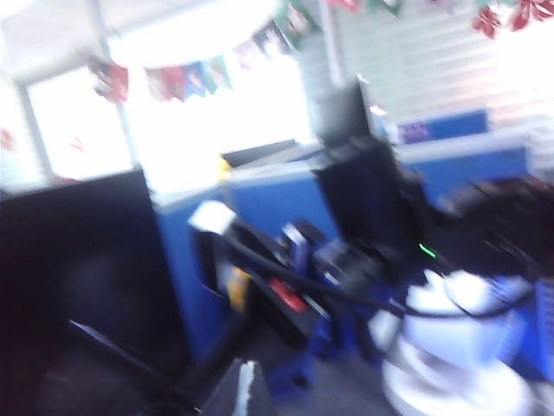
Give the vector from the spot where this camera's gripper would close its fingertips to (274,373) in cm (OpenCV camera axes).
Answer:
(0.4, 5.5, 12.9)

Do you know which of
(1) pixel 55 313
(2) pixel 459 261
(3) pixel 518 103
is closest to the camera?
(2) pixel 459 261

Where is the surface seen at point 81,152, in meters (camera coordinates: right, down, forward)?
(-1.565, -0.432, 3.048)

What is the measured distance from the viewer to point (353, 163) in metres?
0.269

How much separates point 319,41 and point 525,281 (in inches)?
87.06

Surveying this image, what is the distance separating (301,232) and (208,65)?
8.287 feet

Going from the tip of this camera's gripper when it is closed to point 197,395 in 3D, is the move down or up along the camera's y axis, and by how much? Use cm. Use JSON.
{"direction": "down", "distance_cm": 6.5}

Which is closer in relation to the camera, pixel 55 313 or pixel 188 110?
pixel 55 313

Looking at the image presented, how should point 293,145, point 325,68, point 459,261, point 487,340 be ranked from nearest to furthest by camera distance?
point 459,261
point 487,340
point 293,145
point 325,68

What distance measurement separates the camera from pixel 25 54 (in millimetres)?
3020

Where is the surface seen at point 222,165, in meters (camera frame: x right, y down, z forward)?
(-0.150, -0.104, 0.953)

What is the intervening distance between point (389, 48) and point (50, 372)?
2.148 meters

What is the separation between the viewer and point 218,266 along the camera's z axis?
0.288 meters

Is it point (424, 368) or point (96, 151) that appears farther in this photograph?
point (96, 151)

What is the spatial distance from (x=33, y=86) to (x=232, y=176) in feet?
9.766

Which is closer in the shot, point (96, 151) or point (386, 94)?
point (386, 94)

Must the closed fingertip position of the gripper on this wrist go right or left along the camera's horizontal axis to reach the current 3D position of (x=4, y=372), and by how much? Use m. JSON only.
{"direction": "left", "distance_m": 0.222}

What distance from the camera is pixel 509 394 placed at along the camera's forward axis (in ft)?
1.850

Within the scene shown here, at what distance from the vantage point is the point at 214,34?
245.2 cm

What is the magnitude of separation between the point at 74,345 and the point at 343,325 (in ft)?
0.965

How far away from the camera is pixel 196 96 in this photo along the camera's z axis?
102.29 inches

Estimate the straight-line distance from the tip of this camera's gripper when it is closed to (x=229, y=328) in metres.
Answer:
0.145

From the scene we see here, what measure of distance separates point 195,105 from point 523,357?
2.376 metres

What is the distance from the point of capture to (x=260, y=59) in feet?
7.808

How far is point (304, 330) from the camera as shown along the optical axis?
21.5 cm

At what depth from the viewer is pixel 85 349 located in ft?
1.313

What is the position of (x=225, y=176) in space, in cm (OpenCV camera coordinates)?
(-13.9, -7.7, 92.5)
